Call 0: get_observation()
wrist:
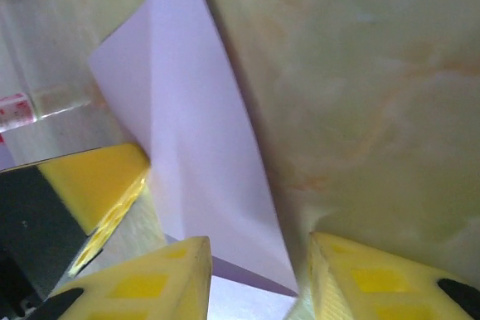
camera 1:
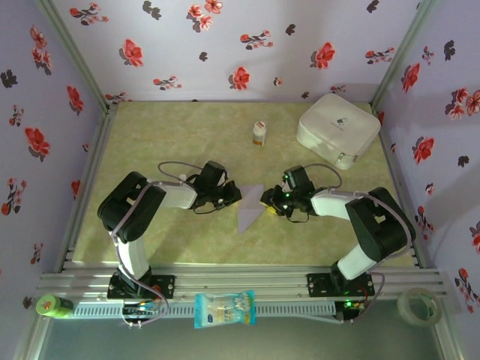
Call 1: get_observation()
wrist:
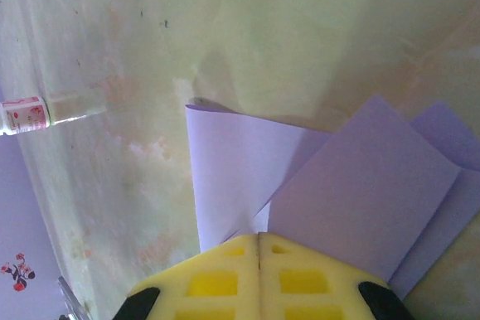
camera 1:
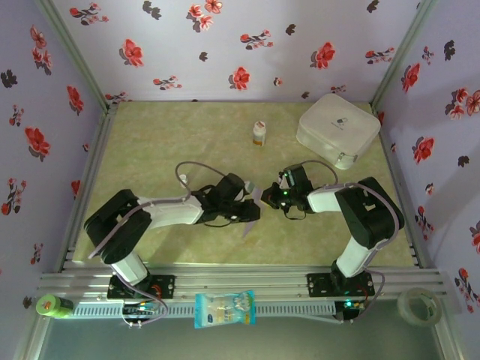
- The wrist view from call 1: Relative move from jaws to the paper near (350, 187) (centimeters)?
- Move the gripper 1.9 centimetres to the right, 3.1 centimetres up and 1.4 centimetres back.
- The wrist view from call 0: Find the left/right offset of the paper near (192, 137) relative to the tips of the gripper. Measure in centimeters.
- That's 2.4 centimetres to the left.
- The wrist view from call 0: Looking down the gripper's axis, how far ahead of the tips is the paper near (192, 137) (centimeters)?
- Around 3.9 centimetres to go.
